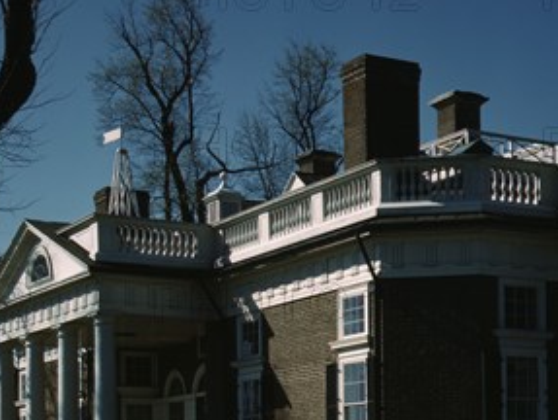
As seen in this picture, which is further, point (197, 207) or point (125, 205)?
point (197, 207)

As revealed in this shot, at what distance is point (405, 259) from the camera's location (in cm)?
2698

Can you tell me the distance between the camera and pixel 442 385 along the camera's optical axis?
87.2ft

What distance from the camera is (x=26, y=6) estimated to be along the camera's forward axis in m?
19.5

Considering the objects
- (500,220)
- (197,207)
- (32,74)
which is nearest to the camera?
(32,74)

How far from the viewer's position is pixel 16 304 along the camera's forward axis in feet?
124

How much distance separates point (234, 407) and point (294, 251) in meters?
4.49

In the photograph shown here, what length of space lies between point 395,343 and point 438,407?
1355 mm

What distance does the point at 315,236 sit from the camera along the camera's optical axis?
2934 centimetres

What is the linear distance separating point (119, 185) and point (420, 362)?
1432 centimetres

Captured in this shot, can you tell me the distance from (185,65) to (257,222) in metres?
19.3

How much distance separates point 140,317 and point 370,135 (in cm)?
655

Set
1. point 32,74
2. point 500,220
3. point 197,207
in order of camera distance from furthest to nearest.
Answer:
point 197,207 > point 500,220 > point 32,74

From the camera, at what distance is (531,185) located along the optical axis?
27.3 metres

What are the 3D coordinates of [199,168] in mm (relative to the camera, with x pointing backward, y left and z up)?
(-50746, 2630, 1379)

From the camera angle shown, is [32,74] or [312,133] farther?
[312,133]

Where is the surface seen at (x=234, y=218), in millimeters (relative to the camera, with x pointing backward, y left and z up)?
(-33204, 967, -191)

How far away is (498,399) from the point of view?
2641 cm

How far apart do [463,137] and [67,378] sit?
10.5 metres

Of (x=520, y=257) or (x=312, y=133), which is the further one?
(x=312, y=133)

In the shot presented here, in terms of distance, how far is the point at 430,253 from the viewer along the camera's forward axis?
88.0 feet

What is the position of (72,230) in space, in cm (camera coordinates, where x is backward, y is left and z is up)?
(-3464, 464, -46)

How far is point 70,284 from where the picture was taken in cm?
3416
